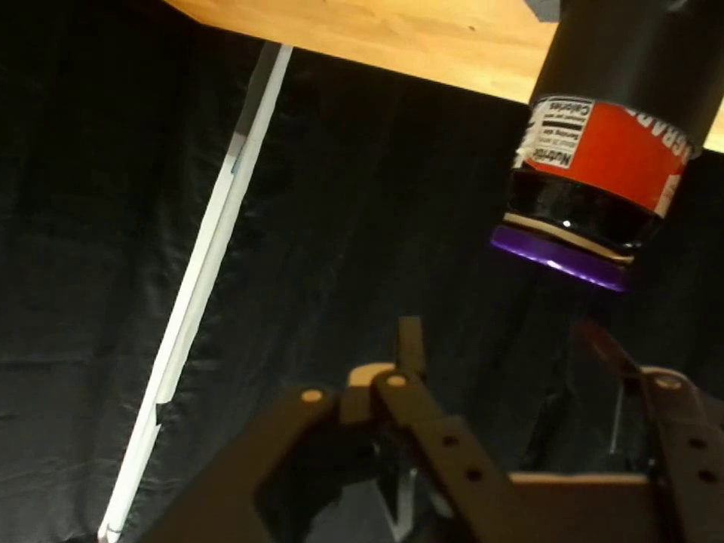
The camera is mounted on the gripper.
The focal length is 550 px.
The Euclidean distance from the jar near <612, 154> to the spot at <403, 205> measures 0.65 meters.
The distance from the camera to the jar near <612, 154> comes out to 0.22 meters.
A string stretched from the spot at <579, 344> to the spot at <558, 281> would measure 0.62 meters.
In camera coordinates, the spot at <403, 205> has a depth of 0.87 meters.
